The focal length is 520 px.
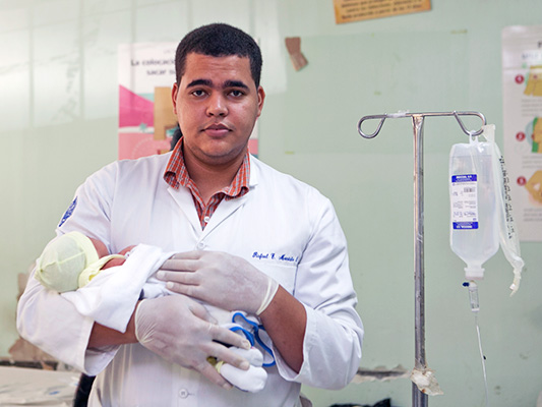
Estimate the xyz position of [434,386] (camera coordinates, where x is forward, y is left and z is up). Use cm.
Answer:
(125, -40, -44)

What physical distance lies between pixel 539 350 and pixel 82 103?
2167 millimetres

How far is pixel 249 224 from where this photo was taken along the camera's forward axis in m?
1.24

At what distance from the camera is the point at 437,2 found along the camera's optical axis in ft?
6.87

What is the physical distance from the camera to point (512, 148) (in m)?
2.05

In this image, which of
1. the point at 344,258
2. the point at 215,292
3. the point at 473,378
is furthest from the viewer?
the point at 473,378

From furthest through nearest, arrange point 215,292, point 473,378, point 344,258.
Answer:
point 473,378 > point 344,258 > point 215,292

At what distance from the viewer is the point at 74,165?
2.32 meters

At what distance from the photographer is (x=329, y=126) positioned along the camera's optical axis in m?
2.16

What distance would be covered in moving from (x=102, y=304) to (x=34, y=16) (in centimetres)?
190

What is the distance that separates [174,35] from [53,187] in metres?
0.87

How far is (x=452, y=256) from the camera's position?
6.83 ft

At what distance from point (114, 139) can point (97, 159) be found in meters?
0.12

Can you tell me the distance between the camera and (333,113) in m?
2.16

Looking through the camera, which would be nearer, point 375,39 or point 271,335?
point 271,335

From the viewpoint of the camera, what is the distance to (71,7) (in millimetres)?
2330

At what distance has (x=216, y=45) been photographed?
120 centimetres

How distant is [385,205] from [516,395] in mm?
902

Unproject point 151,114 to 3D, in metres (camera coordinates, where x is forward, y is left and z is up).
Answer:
(2.25, 0.52, 0.38)

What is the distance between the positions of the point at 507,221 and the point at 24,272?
2013mm

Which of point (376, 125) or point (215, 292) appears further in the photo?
point (376, 125)

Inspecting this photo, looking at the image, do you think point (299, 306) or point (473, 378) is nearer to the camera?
point (299, 306)

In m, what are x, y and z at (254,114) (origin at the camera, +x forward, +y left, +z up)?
(1.26, 0.04, 0.22)
